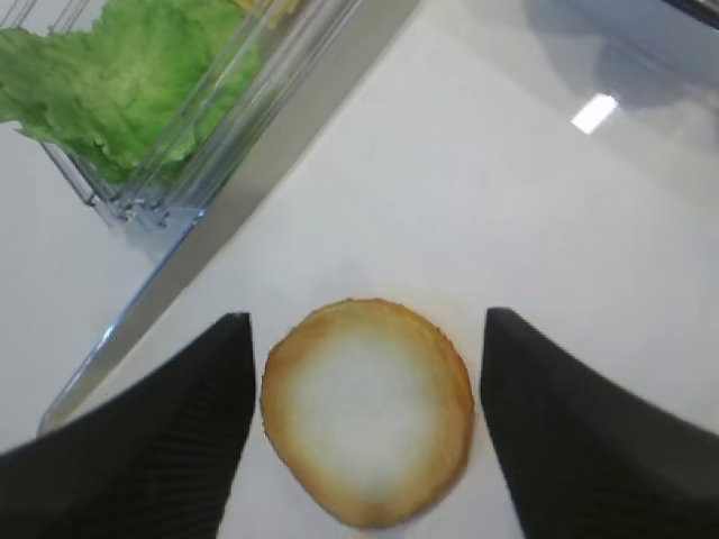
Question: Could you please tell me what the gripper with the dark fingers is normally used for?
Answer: It is normally used for grasping and holding objects.

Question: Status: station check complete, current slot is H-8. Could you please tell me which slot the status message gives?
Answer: The current slot is H-8.

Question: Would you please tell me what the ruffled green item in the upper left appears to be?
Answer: A piece of lettuce.

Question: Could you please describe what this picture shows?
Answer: A round, pale item with a browned edge lies on a white surface between two dark, blurry gripper fingers, with leafy greens by a clear, rail-like structure at the upper left.

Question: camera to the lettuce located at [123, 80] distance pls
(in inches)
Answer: ~10.2 inches

